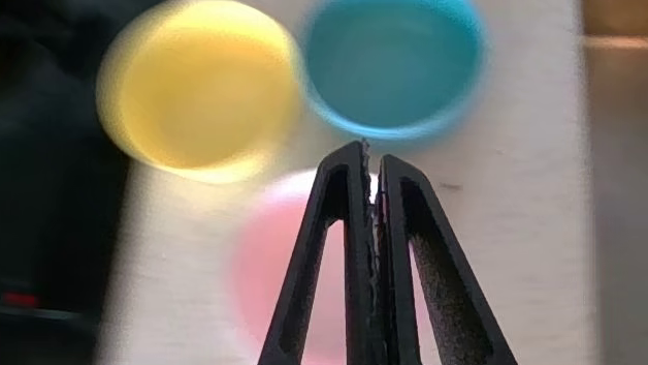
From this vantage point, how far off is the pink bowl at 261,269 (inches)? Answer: about 15.0 in
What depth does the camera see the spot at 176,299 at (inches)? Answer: about 16.2 in
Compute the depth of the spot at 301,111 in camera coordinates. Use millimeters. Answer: about 430 mm
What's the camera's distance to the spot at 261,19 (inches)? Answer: about 16.7 in
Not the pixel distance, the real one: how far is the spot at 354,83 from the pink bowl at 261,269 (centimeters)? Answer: about 14.1 cm
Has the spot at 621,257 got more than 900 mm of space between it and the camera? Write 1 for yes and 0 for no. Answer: 0
